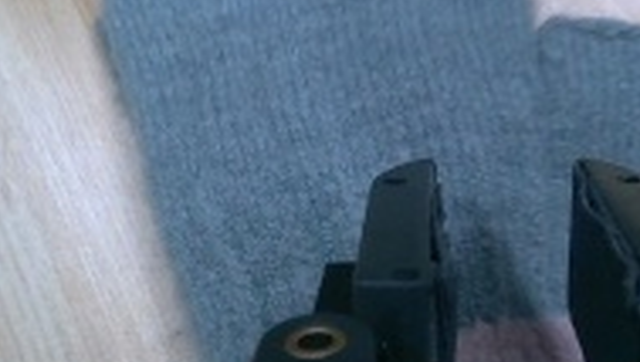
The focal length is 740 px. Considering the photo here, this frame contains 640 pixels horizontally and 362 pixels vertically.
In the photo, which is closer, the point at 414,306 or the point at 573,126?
the point at 414,306

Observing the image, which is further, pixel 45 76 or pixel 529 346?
pixel 45 76

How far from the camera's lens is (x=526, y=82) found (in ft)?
0.50

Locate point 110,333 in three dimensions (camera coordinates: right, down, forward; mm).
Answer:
(-41, 30, 156)

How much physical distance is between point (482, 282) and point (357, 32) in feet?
0.19

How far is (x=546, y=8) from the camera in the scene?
6.50 inches

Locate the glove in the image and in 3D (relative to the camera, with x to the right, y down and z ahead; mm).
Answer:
[353,120], at (8, -12, 152)

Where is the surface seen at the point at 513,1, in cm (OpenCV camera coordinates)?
(4.3, -4.0, 15.9)

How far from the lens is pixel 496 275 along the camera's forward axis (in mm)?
142

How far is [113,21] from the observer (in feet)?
0.55

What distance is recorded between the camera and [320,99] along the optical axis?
6.04 inches

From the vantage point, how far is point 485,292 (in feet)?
0.47

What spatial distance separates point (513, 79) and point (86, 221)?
95 mm

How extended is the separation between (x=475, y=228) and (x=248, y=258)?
4.4cm

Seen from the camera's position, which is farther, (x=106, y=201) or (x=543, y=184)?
(x=106, y=201)

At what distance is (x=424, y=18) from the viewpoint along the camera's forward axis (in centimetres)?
15.7

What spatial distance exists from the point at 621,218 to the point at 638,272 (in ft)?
0.04

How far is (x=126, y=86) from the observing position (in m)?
0.17
